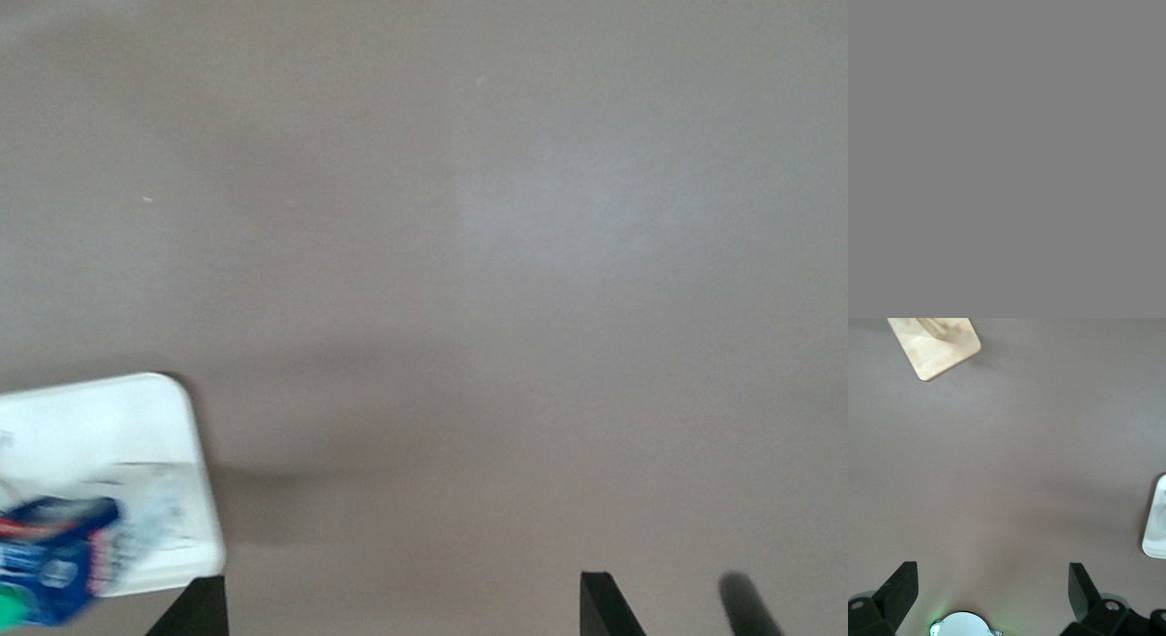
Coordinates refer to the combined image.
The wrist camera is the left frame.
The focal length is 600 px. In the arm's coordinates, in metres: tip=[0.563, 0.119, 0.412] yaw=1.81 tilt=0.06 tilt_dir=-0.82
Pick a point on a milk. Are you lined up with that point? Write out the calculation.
Milk: at (34, 564)
Spot straight below the gripper: (451, 365)
Error right in the picture ≈ -0.271 m
Error up in the picture ≈ -0.102 m
Picture right, in the arm's axes = (cos(yaw), sin(yaw)) = (cos(1.81), sin(1.81)) = (-0.237, 0.972)
Picture up, in the arm's axes = (-sin(yaw), cos(yaw)) = (-0.972, -0.237)
Move = error right * picture right + error up * picture up = -0.271 * (-0.237, 0.972) + (-0.102) * (-0.972, -0.237) = (0.163, -0.239) m
New position = tip + move = (0.563, 0.119) + (0.163, -0.239) = (0.726, -0.120) m
Distance to move = sqrt(0.163^2 + (-0.239)^2) = 0.289 m
Lined up (within 0.02 m)? 0.289 >= 0.02, so no
